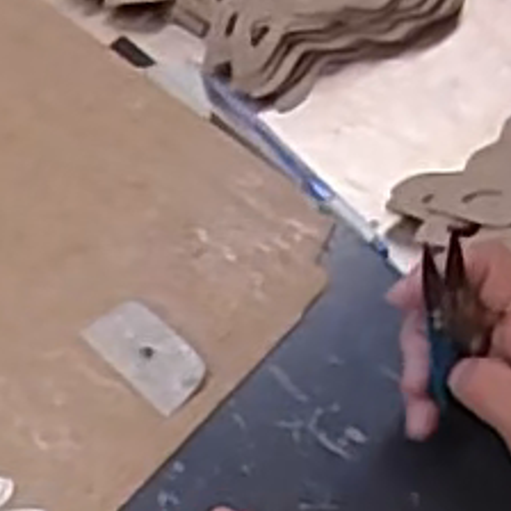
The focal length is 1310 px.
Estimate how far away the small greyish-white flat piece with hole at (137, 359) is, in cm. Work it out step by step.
Opposite edges: (104, 314), (193, 398)
Physical span ≈ 5.1 cm
Span in pixels = sqrt((193 - 104)^2 + (398 - 314)^2) = 122 px
Distance = focal length * physical span / span in pixels = 1310 * 5.1 / 122 = 54.8 cm
